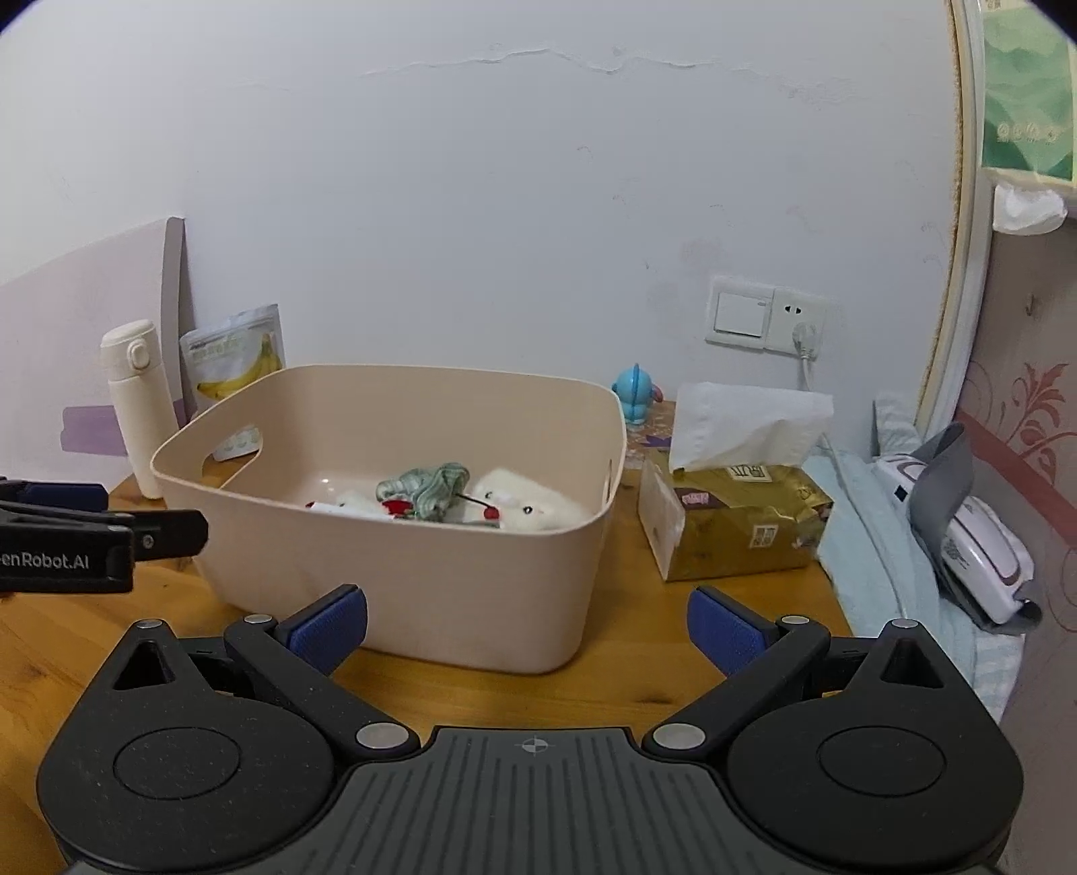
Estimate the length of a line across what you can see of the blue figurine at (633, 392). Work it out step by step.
Real size ≈ 5.4 cm
Edges: (619, 374), (647, 410)
Apparent size = √((647 − 619)² + (410 − 374)²) = 46 px
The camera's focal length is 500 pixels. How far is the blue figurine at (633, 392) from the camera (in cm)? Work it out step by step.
Distance from the camera = focal length × real size / apparent size = 500 × 5.4 / 46 = 58.7 cm
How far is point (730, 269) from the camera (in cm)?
57.8
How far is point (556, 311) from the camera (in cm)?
62.9
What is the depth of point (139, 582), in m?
0.317
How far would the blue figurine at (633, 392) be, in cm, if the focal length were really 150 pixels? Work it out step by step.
Distance from the camera = focal length × real size / apparent size = 150 × 5.4 / 46 = 17.6 cm
